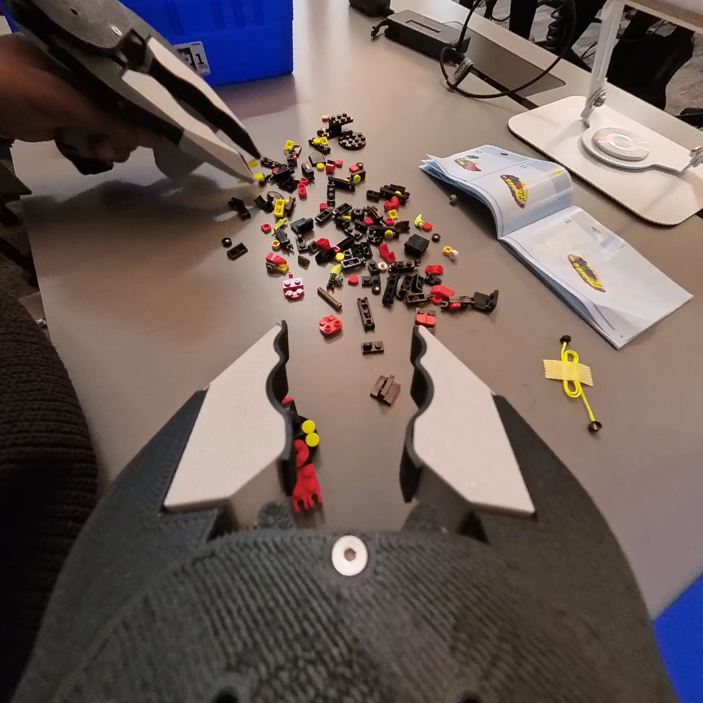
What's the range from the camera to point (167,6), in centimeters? 30.2
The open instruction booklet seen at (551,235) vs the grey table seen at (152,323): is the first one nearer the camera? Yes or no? no
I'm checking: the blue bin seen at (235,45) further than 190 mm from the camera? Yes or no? yes
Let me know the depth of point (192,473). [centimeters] 6.7
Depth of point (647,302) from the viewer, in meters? 0.249
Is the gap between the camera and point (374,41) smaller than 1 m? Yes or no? yes
